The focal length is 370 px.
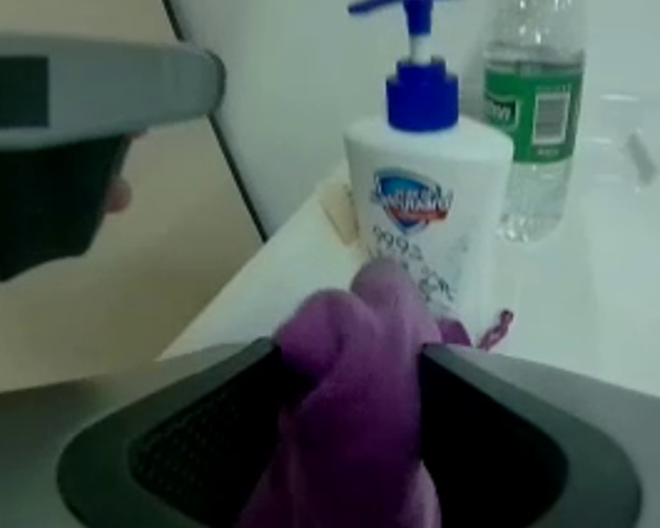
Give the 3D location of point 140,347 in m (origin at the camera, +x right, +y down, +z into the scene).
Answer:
(-0.267, 0.126, 0.524)

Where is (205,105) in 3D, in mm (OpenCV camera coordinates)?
(-42, -50, 114)

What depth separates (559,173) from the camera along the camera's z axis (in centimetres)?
21.1

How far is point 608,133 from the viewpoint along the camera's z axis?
1.045ft

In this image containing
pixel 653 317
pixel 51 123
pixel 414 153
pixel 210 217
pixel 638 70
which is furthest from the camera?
pixel 210 217

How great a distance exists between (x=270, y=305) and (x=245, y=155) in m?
0.444

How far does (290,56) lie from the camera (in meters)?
0.456

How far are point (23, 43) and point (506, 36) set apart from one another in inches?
8.90

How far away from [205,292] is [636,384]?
1.834 ft

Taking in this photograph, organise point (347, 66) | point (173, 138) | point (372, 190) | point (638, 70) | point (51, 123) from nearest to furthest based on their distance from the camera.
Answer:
point (51, 123) → point (372, 190) → point (638, 70) → point (347, 66) → point (173, 138)

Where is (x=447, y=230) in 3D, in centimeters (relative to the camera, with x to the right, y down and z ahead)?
(4.9, -1.3, 15.5)

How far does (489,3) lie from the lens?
0.310 metres

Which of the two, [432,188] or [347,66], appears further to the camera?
[347,66]

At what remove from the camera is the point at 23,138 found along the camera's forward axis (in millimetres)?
81

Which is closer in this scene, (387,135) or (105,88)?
(105,88)

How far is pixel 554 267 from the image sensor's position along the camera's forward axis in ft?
0.763

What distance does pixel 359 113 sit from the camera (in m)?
0.469

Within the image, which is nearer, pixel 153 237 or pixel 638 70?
pixel 638 70

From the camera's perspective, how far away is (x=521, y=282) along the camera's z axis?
0.231 meters

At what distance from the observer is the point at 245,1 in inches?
16.86

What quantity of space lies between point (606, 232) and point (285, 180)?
473 millimetres

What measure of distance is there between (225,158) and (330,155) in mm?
182

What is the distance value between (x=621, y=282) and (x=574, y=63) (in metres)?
0.145
